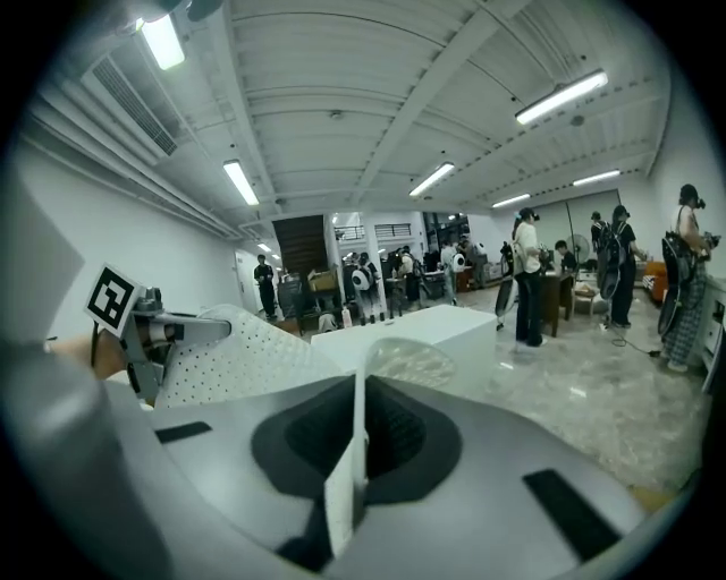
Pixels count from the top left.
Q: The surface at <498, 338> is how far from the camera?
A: 1.85 m
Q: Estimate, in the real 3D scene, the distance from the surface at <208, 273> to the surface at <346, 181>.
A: 3.35 m
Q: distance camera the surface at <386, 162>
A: 2.52 m
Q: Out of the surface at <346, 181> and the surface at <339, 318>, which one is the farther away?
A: the surface at <339, 318>
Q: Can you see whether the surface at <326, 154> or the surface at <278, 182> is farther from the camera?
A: the surface at <278, 182>
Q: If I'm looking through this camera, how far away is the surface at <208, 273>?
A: 2.71 m
